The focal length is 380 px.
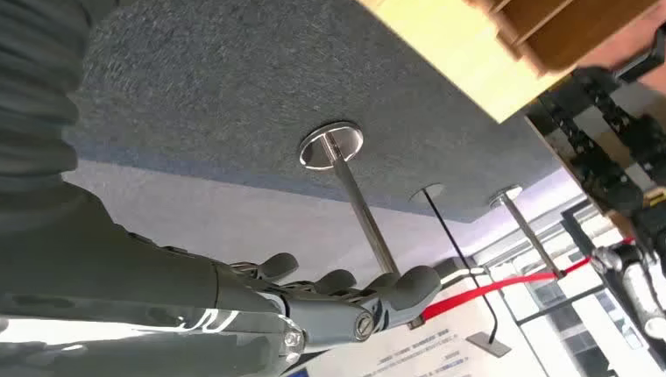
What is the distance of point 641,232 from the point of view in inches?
67.07

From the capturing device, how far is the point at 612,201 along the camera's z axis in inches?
70.21

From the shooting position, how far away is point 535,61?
0.219m

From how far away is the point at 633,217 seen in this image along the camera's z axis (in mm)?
1747

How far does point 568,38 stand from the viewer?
0.212 meters

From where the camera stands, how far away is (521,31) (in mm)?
199
